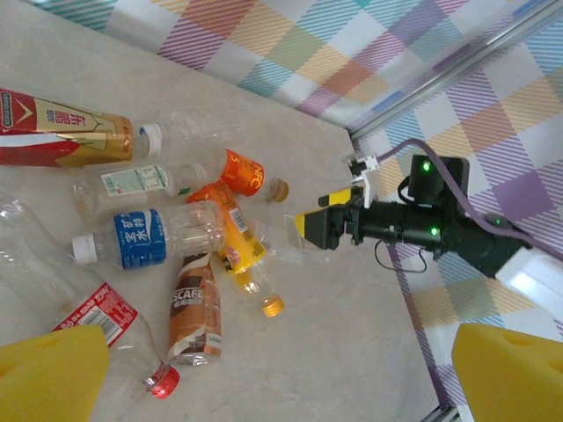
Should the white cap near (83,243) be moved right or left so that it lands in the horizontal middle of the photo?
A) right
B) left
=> A)
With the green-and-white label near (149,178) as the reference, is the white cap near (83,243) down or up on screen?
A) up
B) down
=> B)
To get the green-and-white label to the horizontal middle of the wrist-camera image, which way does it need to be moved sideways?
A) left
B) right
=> B)
